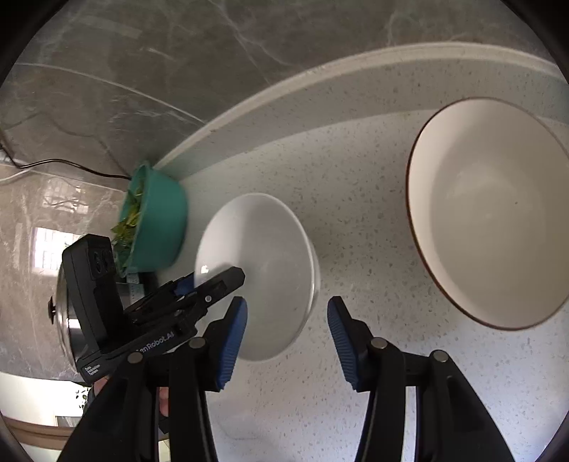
> Find the bench. Give the pixel, then the depth in centimetres. If it isn't there, say none.
(355, 198), 16.2 centimeters
